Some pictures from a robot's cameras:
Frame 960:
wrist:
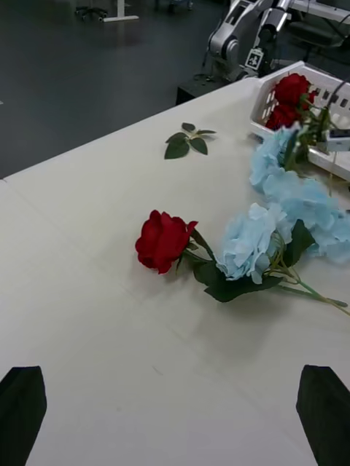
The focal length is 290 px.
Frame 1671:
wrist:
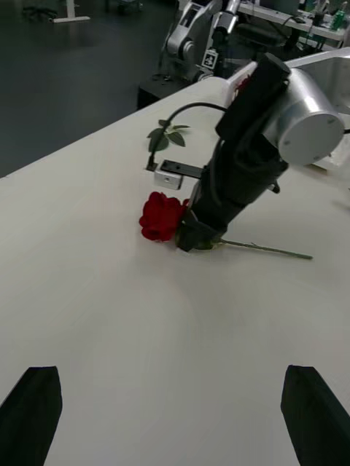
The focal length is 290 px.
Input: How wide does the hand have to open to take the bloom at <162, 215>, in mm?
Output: 65
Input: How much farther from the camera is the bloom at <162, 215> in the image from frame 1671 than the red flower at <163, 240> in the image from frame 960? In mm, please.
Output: 75
